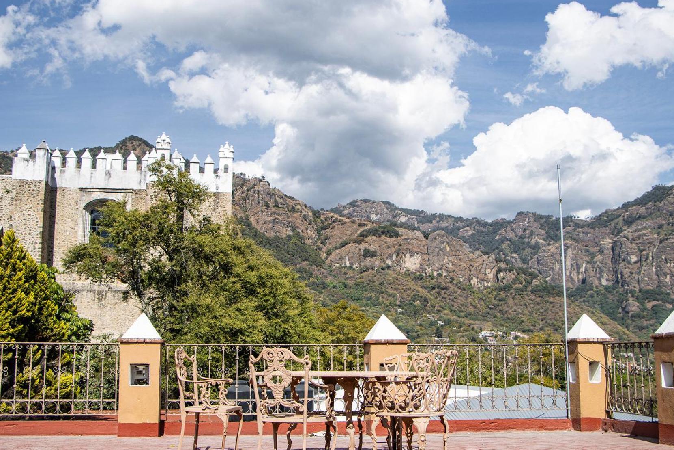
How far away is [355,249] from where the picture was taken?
7944 centimetres

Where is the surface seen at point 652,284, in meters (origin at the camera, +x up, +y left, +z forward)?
(-7.18, -37.99, 79.10)

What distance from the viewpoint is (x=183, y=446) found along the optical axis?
6722 millimetres

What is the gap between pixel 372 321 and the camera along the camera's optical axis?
38058mm

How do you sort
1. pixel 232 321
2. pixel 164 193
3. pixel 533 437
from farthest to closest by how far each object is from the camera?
pixel 164 193
pixel 232 321
pixel 533 437

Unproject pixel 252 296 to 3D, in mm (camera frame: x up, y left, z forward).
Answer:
(-2334, 2757, 21299)

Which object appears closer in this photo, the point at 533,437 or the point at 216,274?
the point at 533,437

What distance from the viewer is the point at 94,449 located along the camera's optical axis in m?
6.49

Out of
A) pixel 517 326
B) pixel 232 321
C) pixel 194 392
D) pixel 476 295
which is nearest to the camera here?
pixel 194 392

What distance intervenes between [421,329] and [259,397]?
51072mm

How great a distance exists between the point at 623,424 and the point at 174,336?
47.8 ft

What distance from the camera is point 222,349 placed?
26.6 feet

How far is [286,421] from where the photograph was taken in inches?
201

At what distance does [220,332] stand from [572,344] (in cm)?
1214

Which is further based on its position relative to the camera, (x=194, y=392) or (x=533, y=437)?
(x=533, y=437)

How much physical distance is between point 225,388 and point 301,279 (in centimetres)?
5821

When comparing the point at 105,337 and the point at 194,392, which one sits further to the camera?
the point at 105,337

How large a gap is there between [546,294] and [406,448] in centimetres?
6545

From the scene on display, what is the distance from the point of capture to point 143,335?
7.63 metres

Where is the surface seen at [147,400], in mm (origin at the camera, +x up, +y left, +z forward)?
(-2012, 2184, 7438)

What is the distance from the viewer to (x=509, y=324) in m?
61.4

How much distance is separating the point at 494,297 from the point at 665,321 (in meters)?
65.1

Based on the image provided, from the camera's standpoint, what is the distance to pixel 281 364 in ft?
17.1
